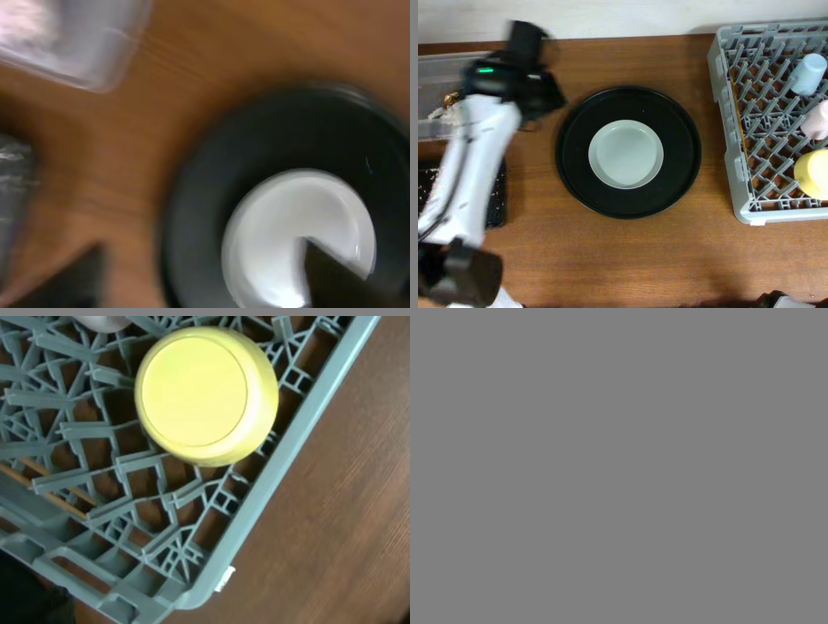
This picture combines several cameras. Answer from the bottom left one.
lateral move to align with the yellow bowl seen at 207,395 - 4 centimetres to the left.
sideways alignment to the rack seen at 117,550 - 14 centimetres to the left.
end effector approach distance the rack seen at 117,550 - 25 centimetres.
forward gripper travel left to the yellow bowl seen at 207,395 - 22 centimetres.
